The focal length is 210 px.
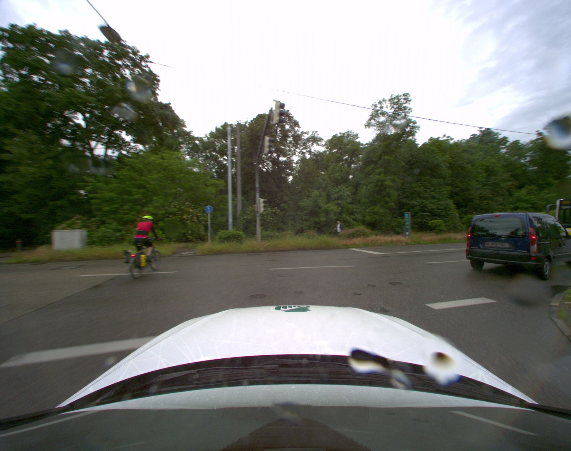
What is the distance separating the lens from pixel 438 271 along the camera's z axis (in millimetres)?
6758

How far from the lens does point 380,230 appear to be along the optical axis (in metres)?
21.9

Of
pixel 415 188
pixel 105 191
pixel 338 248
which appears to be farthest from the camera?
pixel 415 188

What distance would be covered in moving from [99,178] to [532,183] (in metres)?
56.9

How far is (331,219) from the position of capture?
20957 millimetres

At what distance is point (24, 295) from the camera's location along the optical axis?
4865 mm

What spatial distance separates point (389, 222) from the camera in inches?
861

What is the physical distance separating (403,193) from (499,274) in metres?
19.3

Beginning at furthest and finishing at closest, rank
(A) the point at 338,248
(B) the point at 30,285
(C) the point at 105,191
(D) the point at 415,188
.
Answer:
(D) the point at 415,188, (C) the point at 105,191, (A) the point at 338,248, (B) the point at 30,285

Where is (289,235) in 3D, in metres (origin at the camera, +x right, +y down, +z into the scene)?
(0.03, 0.76, 14.03)

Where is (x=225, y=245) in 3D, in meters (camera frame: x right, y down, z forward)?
(-3.66, 1.19, 12.28)

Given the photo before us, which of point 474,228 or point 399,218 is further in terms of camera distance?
point 399,218

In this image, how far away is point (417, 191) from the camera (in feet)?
77.2

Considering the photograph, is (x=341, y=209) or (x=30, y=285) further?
(x=341, y=209)

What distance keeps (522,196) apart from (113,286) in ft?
143

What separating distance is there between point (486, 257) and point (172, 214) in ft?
62.2

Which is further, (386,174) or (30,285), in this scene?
(386,174)

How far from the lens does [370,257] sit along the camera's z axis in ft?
30.4

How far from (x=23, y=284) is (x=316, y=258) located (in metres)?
9.13

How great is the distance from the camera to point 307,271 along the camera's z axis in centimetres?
665

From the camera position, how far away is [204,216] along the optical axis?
18432 mm

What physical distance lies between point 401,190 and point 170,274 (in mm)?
24509

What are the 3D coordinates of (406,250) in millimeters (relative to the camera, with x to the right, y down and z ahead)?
(6390, 1416, 11661)
